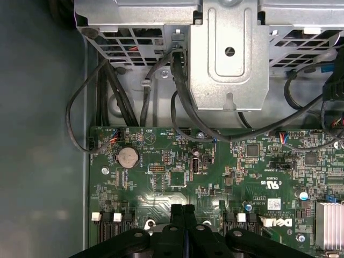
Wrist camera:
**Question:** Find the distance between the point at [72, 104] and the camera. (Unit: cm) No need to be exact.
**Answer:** 18 centimeters

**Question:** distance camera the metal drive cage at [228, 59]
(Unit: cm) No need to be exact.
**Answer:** 13 centimeters

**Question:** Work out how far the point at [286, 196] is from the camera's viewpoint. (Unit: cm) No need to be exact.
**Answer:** 21 centimeters

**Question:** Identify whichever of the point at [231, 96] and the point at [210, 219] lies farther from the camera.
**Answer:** The point at [210, 219]

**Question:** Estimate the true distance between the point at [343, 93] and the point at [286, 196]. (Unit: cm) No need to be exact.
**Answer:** 11 centimeters

